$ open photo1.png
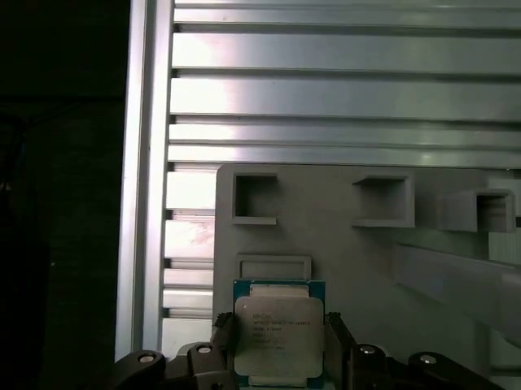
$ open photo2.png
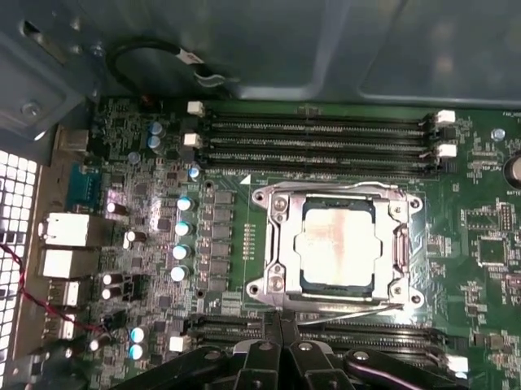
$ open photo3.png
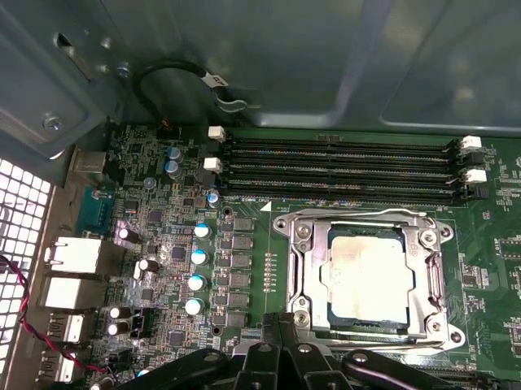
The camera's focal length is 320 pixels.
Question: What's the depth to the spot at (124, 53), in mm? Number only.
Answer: 151

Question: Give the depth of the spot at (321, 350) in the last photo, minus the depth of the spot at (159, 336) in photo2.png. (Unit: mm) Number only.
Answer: -80

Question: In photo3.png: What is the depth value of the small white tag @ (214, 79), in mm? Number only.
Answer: 170

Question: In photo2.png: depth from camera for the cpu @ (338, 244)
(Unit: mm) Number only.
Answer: 187

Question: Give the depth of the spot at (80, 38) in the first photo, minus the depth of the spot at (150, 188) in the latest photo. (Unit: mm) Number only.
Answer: 935

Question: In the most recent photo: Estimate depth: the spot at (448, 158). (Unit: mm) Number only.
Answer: 194

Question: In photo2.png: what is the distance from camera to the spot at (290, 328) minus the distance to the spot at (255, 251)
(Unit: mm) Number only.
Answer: -66

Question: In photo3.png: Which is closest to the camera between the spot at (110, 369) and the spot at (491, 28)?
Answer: spot at (491, 28)

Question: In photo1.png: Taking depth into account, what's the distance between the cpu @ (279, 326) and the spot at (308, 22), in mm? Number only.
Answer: 244

